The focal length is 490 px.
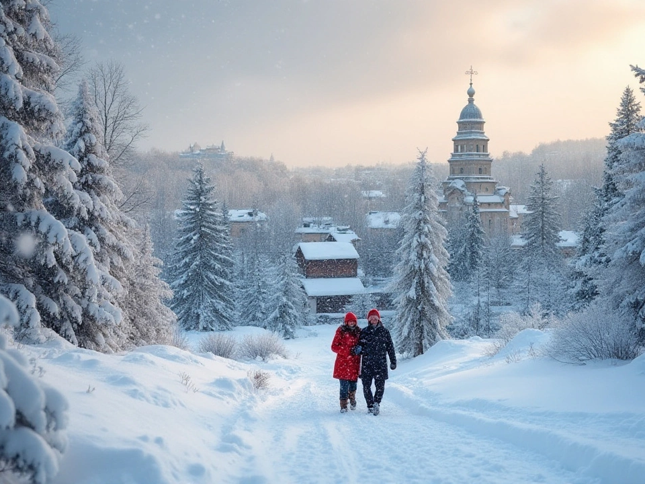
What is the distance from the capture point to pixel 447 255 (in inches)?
1049

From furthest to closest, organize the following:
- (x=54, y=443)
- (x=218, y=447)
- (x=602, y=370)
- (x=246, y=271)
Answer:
(x=246, y=271)
(x=602, y=370)
(x=218, y=447)
(x=54, y=443)

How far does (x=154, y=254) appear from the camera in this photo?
235 ft

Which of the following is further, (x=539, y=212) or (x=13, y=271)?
(x=539, y=212)

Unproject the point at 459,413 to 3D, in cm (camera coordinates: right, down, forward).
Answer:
(210, 262, 747)

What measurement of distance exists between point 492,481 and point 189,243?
37.1 m

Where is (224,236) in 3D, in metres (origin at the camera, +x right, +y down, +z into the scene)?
(-8.14, -0.42, 41.35)

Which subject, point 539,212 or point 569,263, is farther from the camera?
point 539,212

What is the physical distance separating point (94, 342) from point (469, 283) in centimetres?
5026

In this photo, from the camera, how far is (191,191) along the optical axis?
3937 centimetres

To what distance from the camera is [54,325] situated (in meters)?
12.8

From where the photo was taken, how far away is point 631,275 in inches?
520

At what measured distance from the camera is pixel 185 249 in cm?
3963

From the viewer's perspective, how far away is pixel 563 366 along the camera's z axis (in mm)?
10476

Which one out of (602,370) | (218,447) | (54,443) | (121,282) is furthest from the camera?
(121,282)

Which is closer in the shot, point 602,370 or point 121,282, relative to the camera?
point 602,370

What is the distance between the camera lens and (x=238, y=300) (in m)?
48.9

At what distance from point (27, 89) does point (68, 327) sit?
5.79m

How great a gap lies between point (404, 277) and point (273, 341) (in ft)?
25.8

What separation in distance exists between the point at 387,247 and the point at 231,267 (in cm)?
3769

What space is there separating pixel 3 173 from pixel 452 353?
17.5 m

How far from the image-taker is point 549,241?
5096 cm

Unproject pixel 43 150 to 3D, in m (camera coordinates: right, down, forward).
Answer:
(-5.78, -1.89, 10.47)
